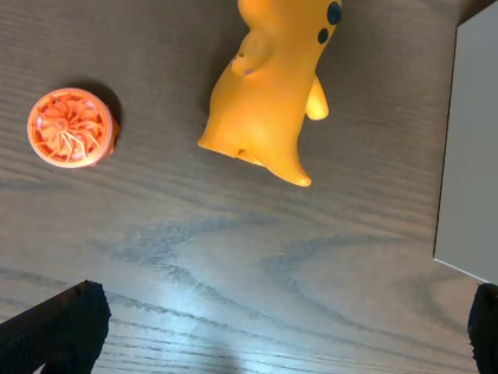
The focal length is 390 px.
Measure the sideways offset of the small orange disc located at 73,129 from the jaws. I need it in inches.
5 inches to the left, more or less.

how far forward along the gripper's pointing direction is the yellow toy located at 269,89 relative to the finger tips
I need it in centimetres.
Something like 15 centimetres.

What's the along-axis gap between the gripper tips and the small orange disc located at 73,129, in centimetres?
16 centimetres in the pointing direction.

